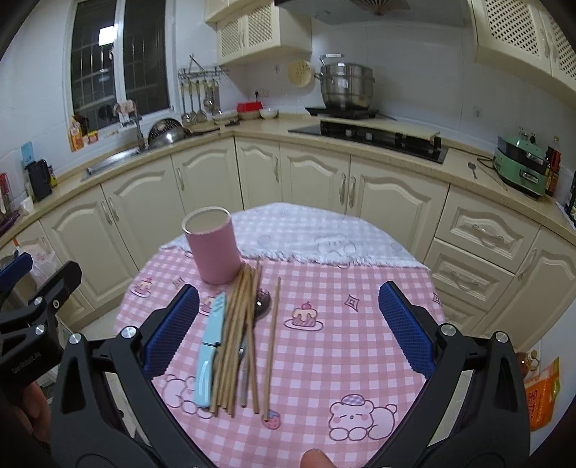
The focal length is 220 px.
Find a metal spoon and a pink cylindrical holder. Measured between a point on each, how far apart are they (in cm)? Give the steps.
Metal spoon: pixel (259, 310), depth ≈ 31.7 cm
Pink cylindrical holder: pixel (212, 247), depth ≈ 32.6 cm
Difference in the image plane ≈ 11.9 cm
Depth difference = 32.6 - 31.7 = 0.9 cm
Straight-line distance = sqrt(difference in the image plane^2 + depth difference^2) = sqrt(11.9^2 + 0.9^2) = 11.9 cm
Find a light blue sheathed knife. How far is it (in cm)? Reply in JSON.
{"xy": [209, 350], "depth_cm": 24.5}
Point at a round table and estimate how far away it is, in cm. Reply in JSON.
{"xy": [359, 305], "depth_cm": 31.8}
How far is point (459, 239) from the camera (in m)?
0.65
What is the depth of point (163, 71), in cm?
126.9
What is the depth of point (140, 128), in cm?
129.3
